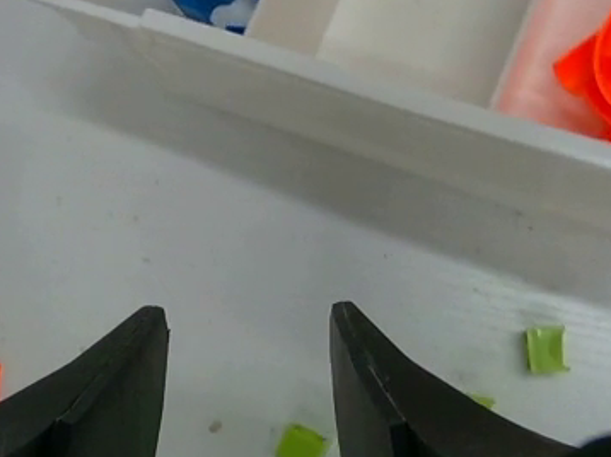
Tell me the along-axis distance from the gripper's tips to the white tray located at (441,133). 6.7 cm
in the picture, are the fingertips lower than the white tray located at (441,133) Yes
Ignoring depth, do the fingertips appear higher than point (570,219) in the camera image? No
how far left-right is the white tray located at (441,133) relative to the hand Right by 5.5 cm
